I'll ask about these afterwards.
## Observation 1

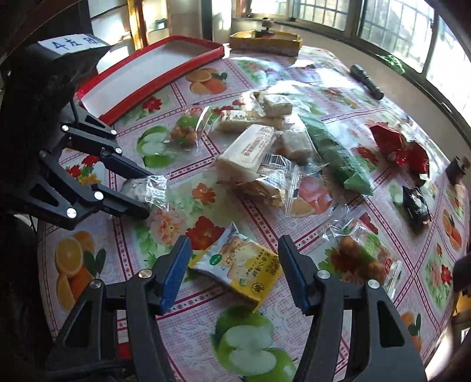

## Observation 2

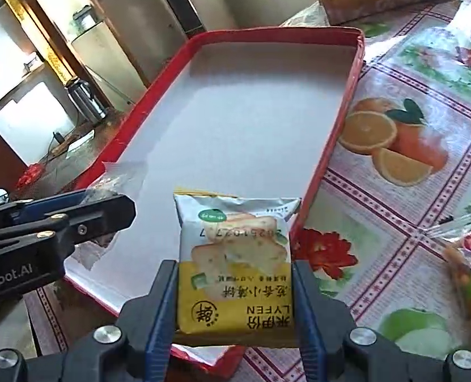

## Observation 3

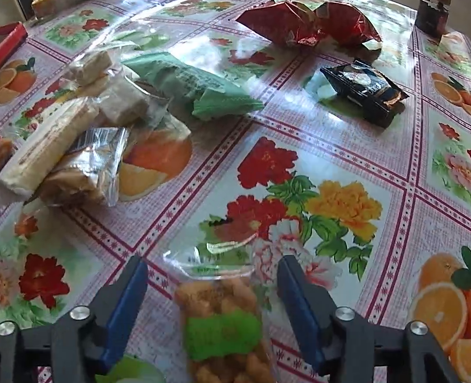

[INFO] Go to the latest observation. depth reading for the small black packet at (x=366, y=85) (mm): 178
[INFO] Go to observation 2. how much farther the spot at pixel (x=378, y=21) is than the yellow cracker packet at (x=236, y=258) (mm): 220
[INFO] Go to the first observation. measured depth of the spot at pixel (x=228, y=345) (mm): 98
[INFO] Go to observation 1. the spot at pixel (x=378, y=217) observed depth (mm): 155
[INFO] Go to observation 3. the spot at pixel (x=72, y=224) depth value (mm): 143
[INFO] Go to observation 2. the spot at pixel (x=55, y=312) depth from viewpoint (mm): 274
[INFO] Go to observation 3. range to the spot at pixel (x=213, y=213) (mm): 146
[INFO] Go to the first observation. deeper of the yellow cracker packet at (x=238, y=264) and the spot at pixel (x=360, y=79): spot at pixel (x=360, y=79)
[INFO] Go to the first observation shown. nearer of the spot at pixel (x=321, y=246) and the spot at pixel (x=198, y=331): spot at pixel (x=198, y=331)
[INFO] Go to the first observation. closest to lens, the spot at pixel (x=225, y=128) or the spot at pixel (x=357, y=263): spot at pixel (x=357, y=263)
